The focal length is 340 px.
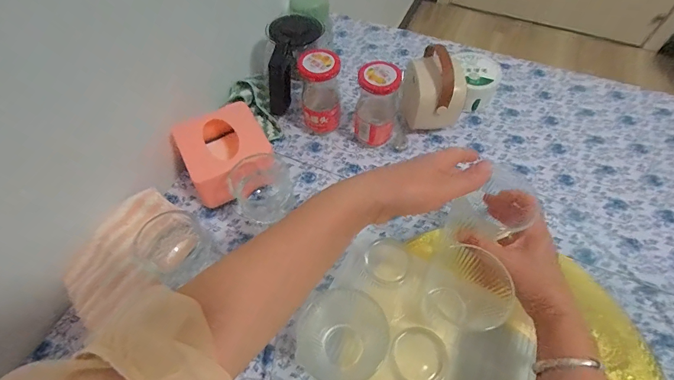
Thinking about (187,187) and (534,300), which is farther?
(187,187)

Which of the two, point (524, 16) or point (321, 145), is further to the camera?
point (524, 16)

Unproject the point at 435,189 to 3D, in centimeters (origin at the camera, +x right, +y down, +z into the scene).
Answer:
(7.8, 0.0, 26.4)

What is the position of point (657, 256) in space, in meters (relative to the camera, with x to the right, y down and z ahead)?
(0.420, 0.087, 0.440)

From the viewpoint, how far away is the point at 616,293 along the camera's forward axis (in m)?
0.41

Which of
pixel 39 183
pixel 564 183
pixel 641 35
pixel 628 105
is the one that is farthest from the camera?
pixel 641 35

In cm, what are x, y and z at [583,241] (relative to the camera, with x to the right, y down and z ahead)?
(33.0, 6.9, 44.9)

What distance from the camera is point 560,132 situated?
559 millimetres

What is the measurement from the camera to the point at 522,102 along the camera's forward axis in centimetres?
59.5

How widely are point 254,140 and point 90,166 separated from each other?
18.8 centimetres

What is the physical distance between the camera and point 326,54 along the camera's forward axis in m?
0.46

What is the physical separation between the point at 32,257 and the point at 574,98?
83.2 cm

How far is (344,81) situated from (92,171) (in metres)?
0.42

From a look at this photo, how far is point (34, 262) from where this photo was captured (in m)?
0.38

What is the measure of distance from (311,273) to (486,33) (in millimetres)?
1868

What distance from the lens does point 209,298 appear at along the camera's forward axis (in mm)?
224

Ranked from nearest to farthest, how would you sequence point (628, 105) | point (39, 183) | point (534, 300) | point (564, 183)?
point (534, 300) → point (39, 183) → point (564, 183) → point (628, 105)

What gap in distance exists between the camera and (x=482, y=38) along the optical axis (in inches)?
66.66

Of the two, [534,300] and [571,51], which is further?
[571,51]

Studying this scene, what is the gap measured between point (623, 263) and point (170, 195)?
0.62 meters

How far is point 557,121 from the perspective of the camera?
573 mm

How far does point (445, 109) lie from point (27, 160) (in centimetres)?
48.6

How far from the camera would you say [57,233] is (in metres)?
0.39
